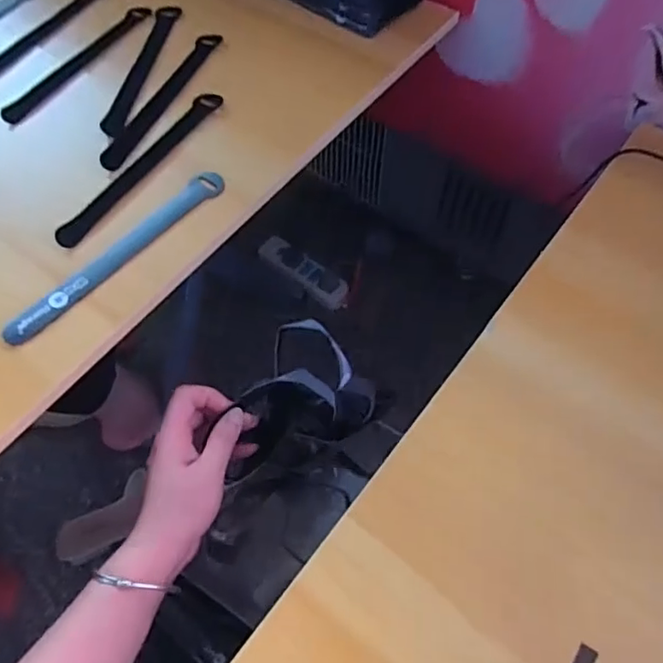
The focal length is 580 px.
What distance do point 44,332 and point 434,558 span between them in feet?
0.989

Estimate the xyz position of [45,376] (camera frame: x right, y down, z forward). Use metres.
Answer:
(-0.189, 0.030, 0.381)

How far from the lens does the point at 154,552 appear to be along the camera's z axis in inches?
14.47

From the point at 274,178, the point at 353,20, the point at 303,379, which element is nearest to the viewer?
the point at 303,379

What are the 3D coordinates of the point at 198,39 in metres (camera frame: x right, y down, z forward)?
(-0.140, -0.307, 0.607)

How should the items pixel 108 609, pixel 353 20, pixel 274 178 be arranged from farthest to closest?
pixel 353 20 > pixel 274 178 > pixel 108 609

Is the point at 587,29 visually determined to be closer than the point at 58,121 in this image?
No

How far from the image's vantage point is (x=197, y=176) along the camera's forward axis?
0.484 metres

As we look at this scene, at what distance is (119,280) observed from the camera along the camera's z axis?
42.6 centimetres

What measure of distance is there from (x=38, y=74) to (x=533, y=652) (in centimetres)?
64.5

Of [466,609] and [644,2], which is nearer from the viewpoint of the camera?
[466,609]

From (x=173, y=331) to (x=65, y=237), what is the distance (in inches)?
11.37

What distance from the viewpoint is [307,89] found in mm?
547

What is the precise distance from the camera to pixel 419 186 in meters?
0.990

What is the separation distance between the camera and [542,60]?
64.2 cm

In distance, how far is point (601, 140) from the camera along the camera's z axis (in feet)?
2.141

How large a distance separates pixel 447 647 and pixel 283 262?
839 millimetres

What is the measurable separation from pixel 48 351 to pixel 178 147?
0.217m

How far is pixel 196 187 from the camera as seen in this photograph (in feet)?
1.578

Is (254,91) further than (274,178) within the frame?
Yes

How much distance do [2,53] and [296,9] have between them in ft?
1.028

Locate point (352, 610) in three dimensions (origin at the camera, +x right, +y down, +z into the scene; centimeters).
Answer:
(1.2, 16.6, 34.2)

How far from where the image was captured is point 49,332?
0.401 m
